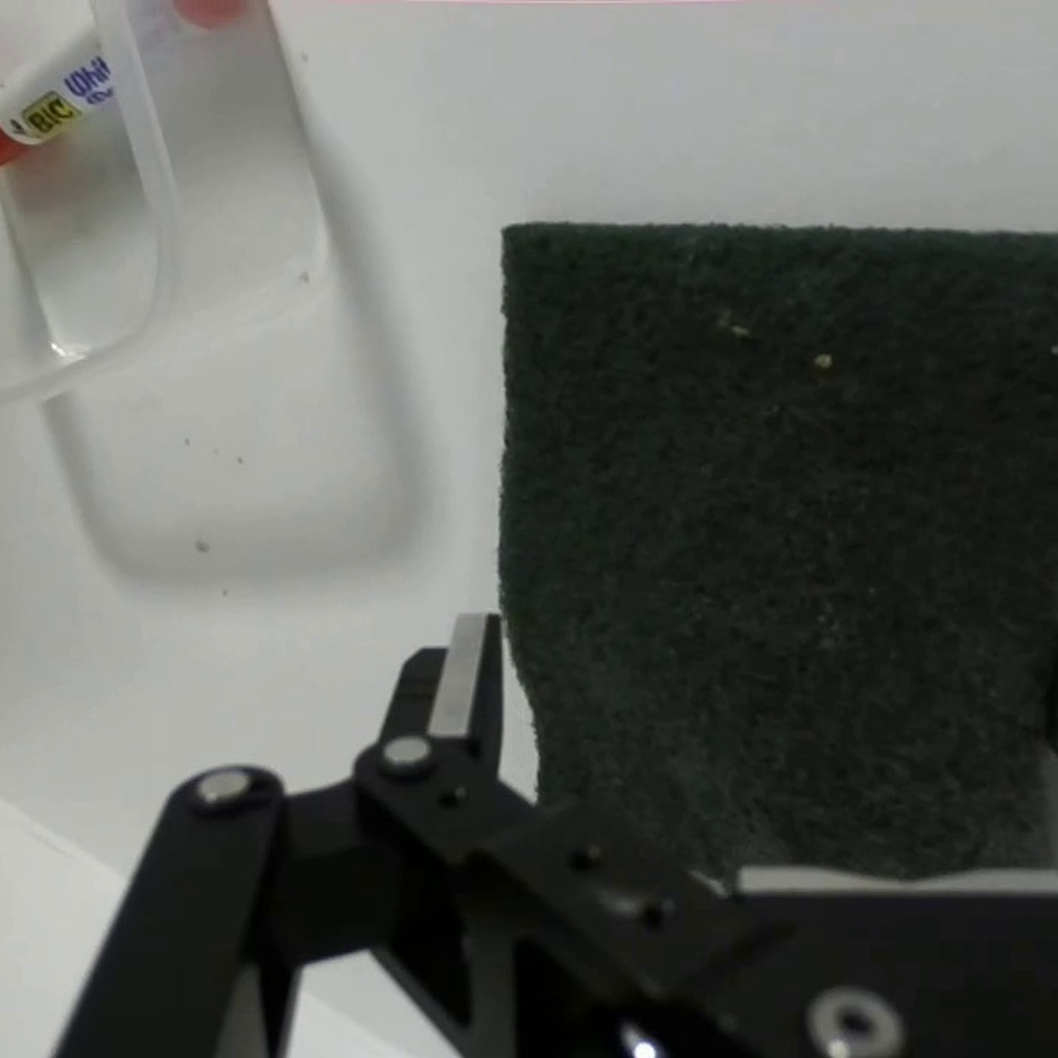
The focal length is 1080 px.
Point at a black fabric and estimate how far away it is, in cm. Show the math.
Pixel: (813, 398)
Opposite edges: (811, 862), (823, 229)
Size in the image = sqrt((823 - 811)^2 + (862 - 229)^2) = 633 px
Actual size: about 12.3 cm
Distance from the camera = focal length * actual size / size in the image = 1080 * 12.3 / 633 = 21.0 cm
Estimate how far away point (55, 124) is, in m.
0.300
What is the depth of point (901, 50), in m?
0.180
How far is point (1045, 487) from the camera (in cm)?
17.3
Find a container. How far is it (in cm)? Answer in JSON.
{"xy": [81, 262], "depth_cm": 33.2}
